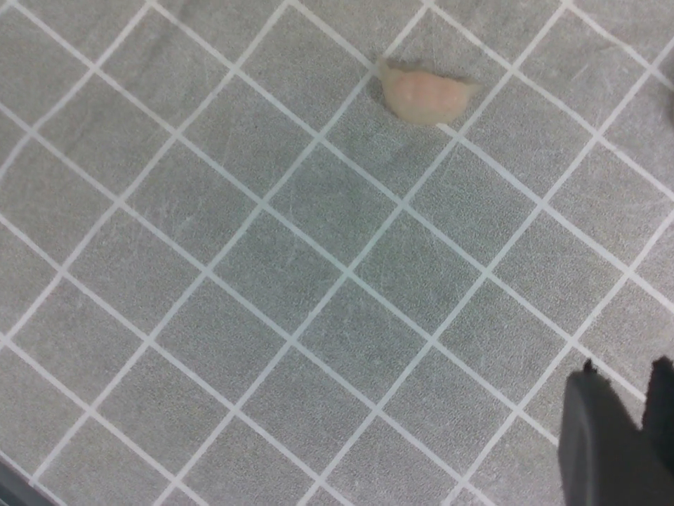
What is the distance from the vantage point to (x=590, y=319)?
0.905 ft

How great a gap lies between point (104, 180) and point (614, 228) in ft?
0.761

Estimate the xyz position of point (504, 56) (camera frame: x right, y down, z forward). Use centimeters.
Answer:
(7.7, -9.0, 29.0)

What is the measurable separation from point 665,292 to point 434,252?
4.06 inches

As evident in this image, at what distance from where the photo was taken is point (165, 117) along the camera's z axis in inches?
11.86

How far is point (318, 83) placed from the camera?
0.972 feet

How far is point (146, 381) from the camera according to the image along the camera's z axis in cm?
29.1

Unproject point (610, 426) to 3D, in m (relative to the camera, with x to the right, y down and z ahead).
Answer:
(0.039, 0.025, 0.089)

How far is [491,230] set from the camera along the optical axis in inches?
11.16

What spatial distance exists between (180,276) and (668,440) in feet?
0.768

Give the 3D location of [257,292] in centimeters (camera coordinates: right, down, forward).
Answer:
(-3.6, 1.8, 29.0)

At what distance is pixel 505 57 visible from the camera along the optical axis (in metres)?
0.290

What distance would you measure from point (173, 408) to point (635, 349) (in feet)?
0.675

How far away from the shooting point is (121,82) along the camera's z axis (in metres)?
0.305

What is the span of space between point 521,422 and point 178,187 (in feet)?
0.613

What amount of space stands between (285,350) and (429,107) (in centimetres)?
12.4

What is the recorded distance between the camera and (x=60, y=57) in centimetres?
30.8

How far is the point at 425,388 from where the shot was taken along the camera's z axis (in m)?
0.280
